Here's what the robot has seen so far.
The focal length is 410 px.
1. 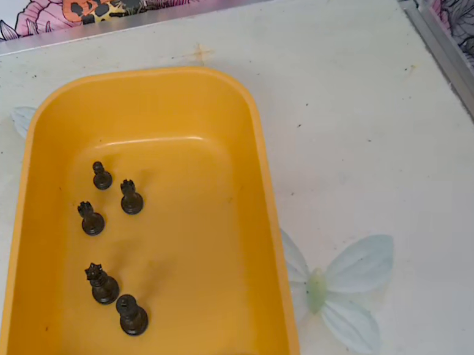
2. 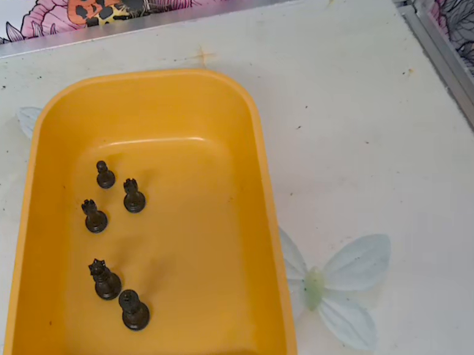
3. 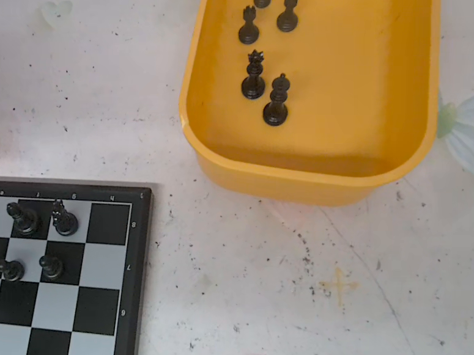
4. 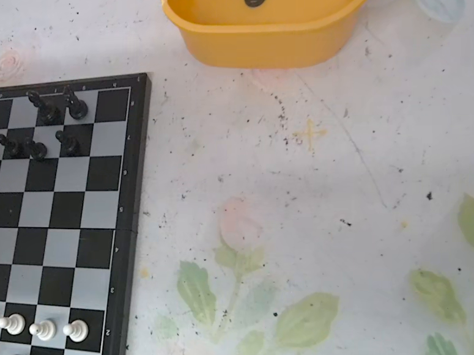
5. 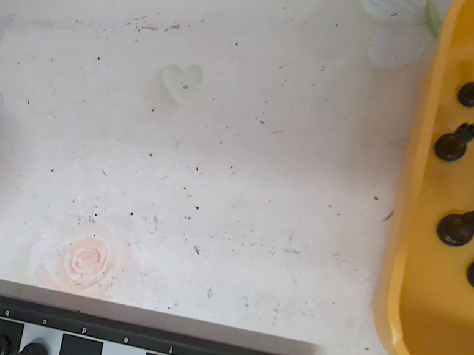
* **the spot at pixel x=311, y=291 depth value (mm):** 298
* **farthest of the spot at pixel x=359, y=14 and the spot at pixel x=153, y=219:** spot at pixel x=359, y=14
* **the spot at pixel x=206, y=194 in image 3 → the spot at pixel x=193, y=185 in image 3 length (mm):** 12
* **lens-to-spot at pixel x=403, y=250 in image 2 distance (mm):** 337
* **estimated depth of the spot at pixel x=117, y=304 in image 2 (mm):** 284
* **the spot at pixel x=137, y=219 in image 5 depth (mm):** 312
